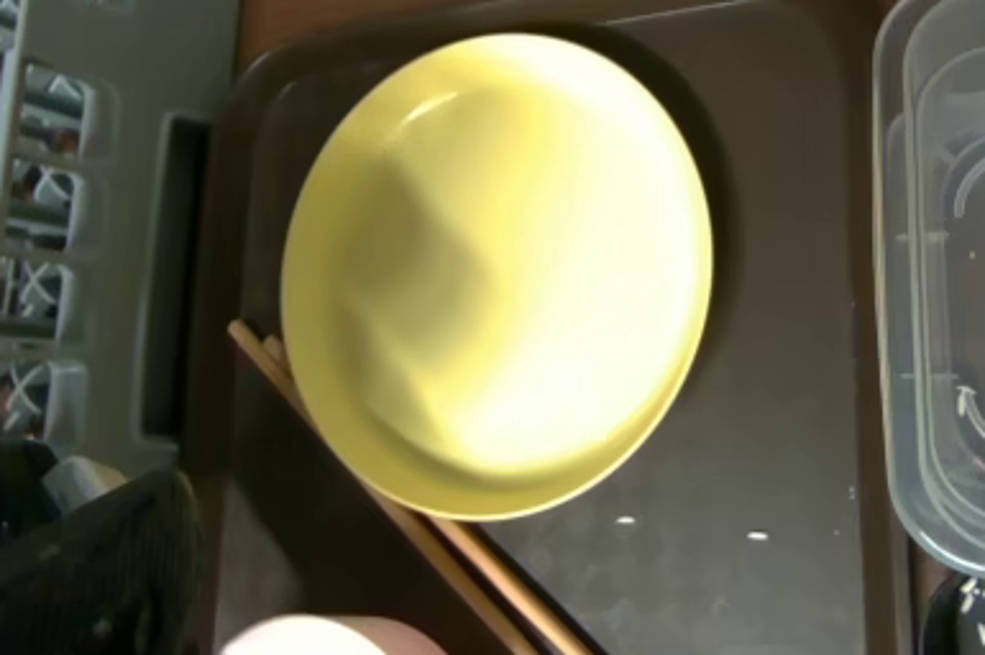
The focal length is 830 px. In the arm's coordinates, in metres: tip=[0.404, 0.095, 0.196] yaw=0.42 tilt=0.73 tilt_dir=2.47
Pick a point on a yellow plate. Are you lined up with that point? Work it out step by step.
Yellow plate: pixel (500, 249)
Going straight down, the gripper lands at: (829, 461)
Gap right in the picture ≈ -0.126 m
Gap up in the picture ≈ 0.079 m
Picture right, in the arm's axes = (cos(yaw), sin(yaw)) = (cos(0.42), sin(0.42)) = (0.913, 0.408)
Picture up, in the arm's axes = (-sin(yaw), cos(yaw)) = (-0.408, 0.913)
Move = gap right × picture right + gap up × picture up = -0.126 × (0.913, 0.408) + 0.079 × (-0.408, 0.913) = (-0.147, 0.021) m
Target = tip + move = (0.404, 0.095) + (-0.147, 0.021) = (0.257, 0.116) m
Distance to move = √((-0.147)² + 0.021²) = 0.148 m
Lined up (within 0.02 m)? 0.148 ≥ 0.02, so no
